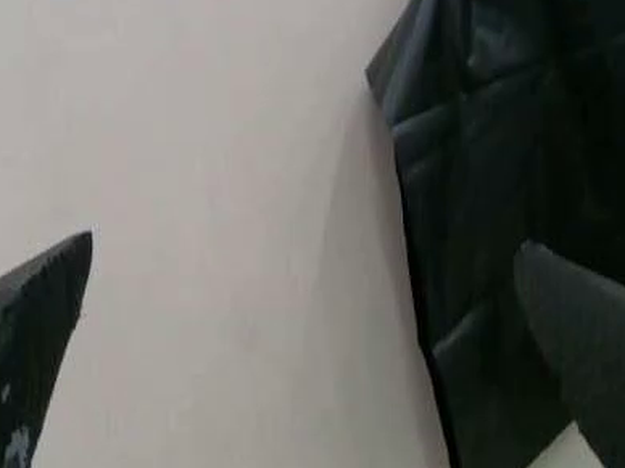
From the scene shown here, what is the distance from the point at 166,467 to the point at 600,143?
0.402m

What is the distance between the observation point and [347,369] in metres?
0.436

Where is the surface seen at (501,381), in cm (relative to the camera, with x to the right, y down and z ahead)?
(14.8, 8.8, 42.9)

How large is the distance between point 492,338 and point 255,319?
0.186 meters

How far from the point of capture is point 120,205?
0.391m

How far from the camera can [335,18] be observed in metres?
0.428

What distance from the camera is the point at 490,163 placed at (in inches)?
16.71

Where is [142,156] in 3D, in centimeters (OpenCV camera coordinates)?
(-13.2, -4.5, 39.4)

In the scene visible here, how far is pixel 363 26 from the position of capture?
43.3 centimetres

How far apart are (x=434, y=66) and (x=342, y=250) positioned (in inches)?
4.96

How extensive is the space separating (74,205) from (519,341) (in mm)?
363

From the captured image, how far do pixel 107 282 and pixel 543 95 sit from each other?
1.199ft

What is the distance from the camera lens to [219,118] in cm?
40.8

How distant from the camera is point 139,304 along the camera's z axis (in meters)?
0.396

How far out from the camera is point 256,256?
416 millimetres

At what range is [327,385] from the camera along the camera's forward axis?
1.419 feet

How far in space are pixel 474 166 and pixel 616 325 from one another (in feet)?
1.075

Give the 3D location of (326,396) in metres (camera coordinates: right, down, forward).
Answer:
(0.010, 0.101, 0.433)
